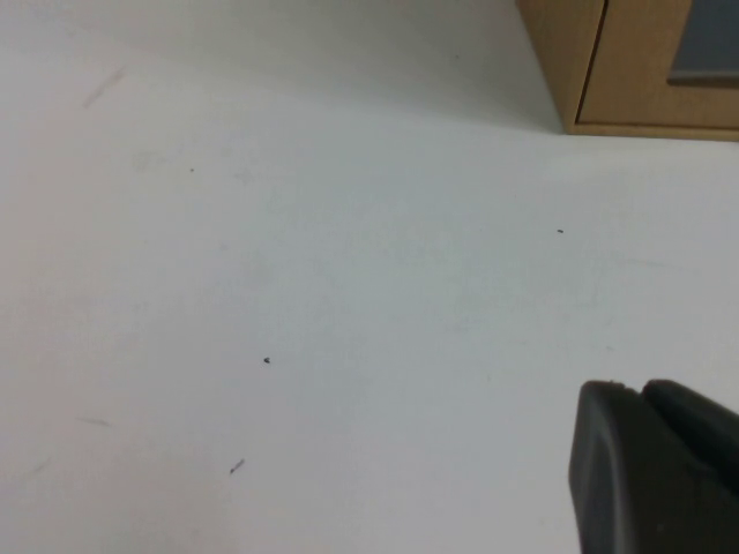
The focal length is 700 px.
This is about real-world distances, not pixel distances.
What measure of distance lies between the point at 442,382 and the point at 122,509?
137 millimetres

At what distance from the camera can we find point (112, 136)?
1.522ft

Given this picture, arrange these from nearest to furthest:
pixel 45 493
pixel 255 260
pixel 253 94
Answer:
pixel 45 493, pixel 255 260, pixel 253 94

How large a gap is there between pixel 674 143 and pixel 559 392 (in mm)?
230

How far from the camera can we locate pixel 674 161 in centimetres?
43.2

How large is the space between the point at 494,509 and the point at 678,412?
171mm

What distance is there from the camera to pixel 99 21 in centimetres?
61.1

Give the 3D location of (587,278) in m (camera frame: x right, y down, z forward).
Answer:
(0.113, -0.004, 0.353)

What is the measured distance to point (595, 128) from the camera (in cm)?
45.0

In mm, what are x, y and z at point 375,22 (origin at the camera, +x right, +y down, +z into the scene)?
(12, -226, 602)

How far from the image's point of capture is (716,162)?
0.430 metres

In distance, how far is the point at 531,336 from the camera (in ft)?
1.065

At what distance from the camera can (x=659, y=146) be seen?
44.5 centimetres

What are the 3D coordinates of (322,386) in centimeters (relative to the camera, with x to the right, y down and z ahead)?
(-1.7, 4.3, 30.4)

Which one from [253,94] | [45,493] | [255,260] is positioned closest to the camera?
[45,493]

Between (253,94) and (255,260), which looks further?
(253,94)

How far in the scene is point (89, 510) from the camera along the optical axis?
0.262 meters

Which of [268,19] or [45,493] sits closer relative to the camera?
[45,493]

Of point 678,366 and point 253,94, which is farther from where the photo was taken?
point 253,94

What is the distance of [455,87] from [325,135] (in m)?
0.114

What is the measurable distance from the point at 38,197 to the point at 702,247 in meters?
0.371

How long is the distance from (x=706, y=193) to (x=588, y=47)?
110 mm

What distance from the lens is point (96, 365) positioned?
12.39 inches
